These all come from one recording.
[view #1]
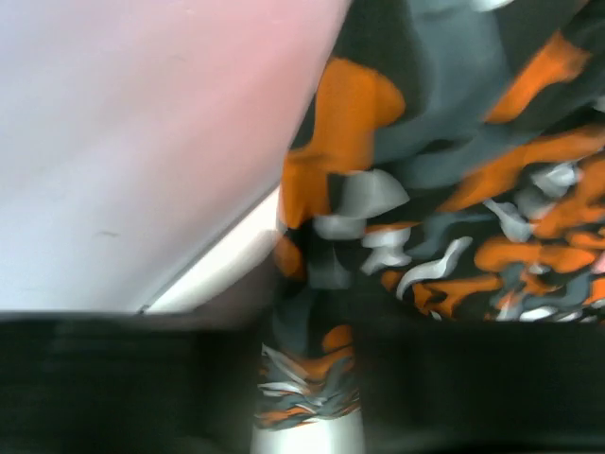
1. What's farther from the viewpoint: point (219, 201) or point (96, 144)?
point (219, 201)
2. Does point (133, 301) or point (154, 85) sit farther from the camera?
point (133, 301)
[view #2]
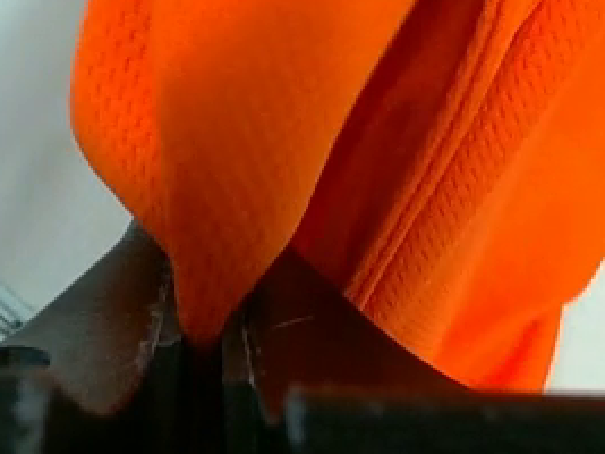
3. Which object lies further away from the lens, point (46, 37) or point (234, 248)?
point (46, 37)
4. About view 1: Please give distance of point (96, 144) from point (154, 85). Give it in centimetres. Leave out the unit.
10.9
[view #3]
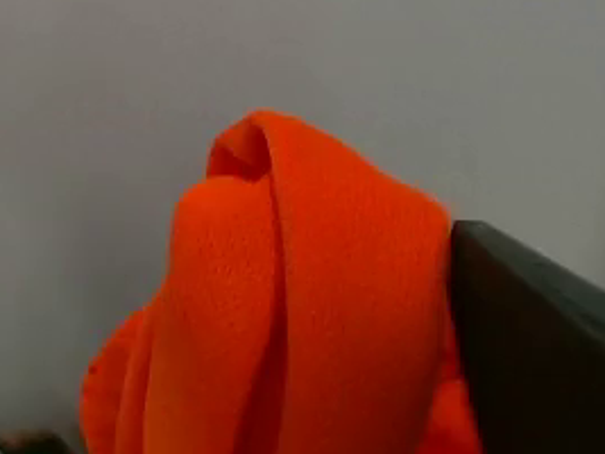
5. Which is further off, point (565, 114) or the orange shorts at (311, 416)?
point (565, 114)
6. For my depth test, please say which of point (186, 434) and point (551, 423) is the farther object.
point (186, 434)
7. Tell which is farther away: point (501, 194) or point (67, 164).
point (501, 194)
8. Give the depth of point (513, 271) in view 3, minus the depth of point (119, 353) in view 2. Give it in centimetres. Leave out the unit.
4.0
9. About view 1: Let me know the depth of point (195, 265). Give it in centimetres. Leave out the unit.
65.3
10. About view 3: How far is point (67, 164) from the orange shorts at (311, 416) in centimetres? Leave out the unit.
28.2
